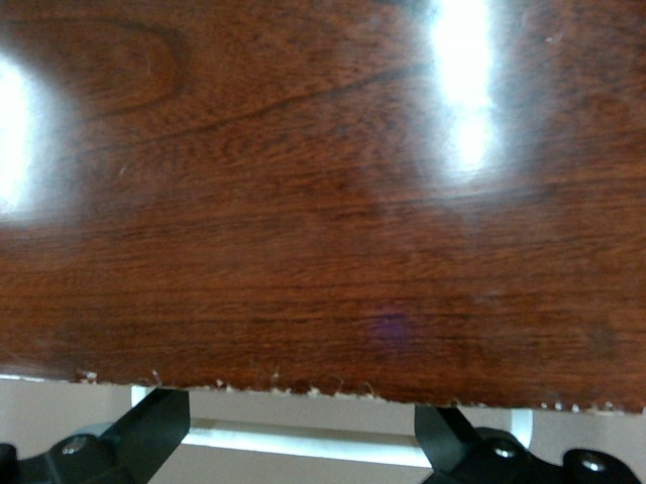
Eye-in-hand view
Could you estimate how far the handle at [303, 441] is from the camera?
16.2cm

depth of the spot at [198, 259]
11.8cm

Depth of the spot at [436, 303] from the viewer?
10.2cm

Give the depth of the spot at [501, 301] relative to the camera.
9.8cm

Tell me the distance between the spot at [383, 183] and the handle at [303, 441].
11.5cm

